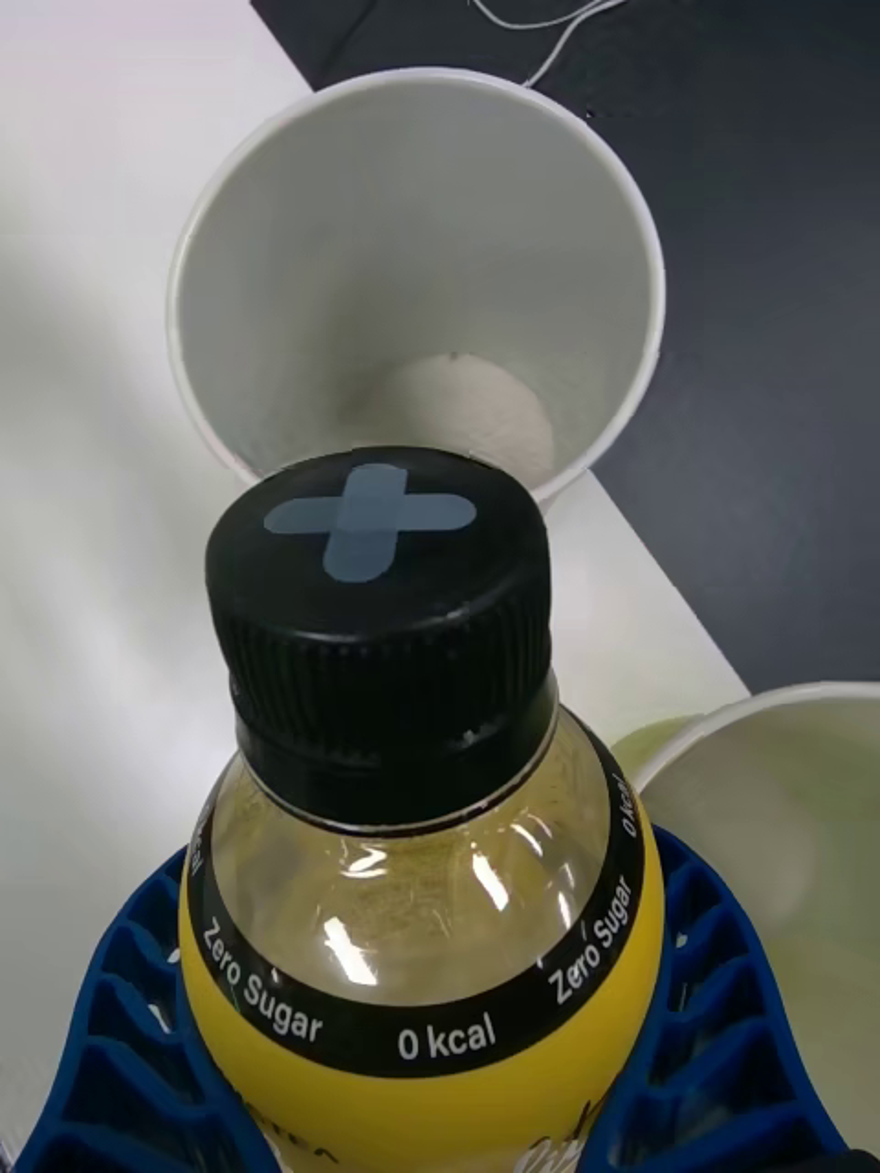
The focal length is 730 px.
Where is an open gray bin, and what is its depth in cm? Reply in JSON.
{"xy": [413, 277], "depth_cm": 43.6}
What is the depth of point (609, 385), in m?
0.333
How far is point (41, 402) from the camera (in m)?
0.563
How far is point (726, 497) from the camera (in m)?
1.191
